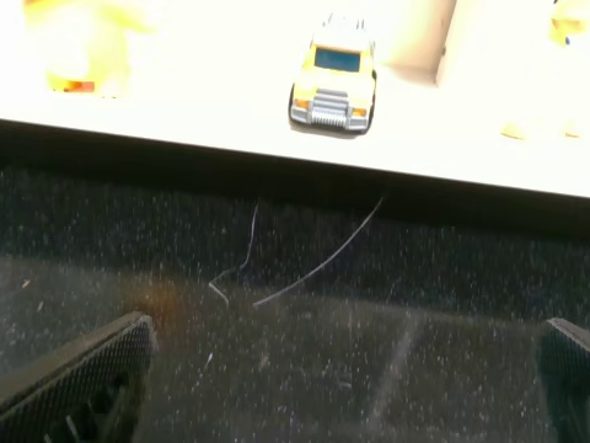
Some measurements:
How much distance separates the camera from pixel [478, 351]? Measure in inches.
I'd say 10.8 inches.
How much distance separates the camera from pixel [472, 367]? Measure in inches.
I'd say 10.4 inches.
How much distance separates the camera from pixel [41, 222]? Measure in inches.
I'd say 13.6 inches.
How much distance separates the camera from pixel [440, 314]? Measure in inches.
I'd say 11.7 inches.
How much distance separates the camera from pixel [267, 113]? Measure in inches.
I'd say 12.7 inches.
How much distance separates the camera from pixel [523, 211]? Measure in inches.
I'd say 16.3 inches.
